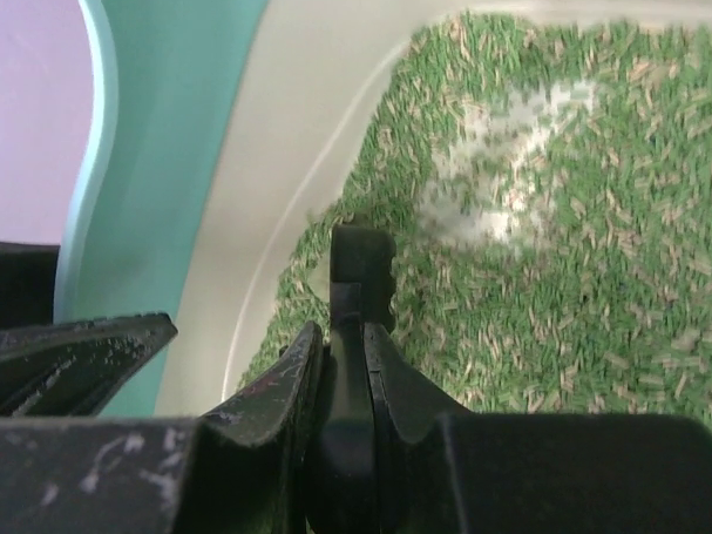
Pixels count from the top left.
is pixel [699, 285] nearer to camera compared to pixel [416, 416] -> No
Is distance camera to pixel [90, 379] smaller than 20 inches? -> Yes
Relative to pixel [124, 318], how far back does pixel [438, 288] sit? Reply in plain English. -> My estimate is 2.5 inches.
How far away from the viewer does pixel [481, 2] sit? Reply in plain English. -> Roughly 8.2 inches from the viewpoint.
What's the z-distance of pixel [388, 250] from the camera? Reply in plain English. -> Maybe 7.6 inches.
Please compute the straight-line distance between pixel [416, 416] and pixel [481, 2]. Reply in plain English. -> Roughly 8.0 inches.
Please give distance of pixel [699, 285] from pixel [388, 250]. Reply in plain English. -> Just about 4.6 inches.
